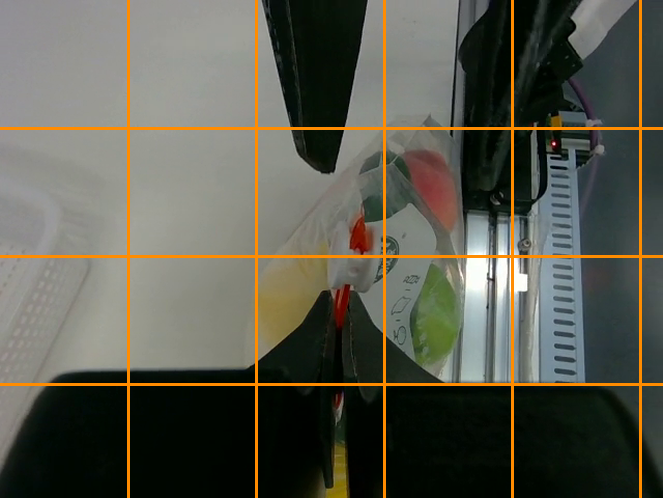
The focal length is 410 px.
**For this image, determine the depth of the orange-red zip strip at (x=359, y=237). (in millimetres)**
96 mm

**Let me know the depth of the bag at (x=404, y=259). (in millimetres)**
159 mm

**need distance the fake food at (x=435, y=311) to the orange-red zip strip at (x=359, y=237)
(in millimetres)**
134 mm

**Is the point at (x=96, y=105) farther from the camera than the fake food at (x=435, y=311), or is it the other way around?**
The point at (x=96, y=105)

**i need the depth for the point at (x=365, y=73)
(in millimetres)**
480 mm

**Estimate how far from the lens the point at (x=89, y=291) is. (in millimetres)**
419 mm

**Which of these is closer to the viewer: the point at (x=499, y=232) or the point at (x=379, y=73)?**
The point at (x=499, y=232)

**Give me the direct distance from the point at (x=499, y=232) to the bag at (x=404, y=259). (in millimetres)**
291 mm

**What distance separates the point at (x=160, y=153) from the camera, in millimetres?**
465 mm

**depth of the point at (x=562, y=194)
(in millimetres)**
419 mm

